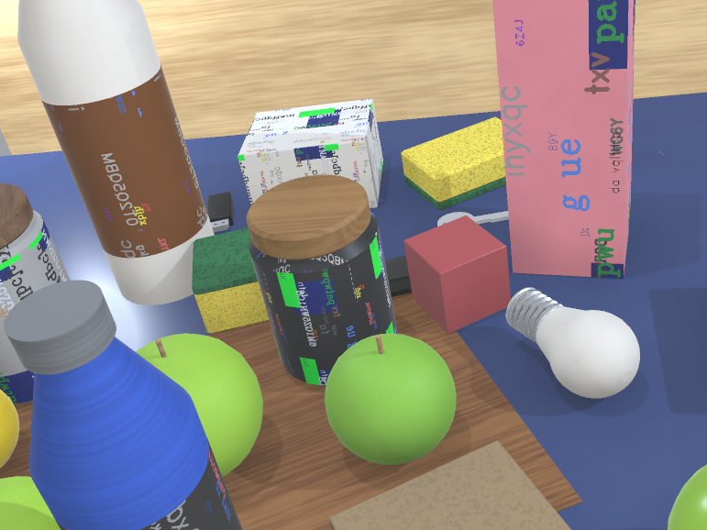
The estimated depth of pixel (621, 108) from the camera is 43.7 cm.
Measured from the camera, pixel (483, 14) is 84.5 cm away.
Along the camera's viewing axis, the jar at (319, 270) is 41.2 cm out.
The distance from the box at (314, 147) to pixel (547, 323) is 24.4 cm.
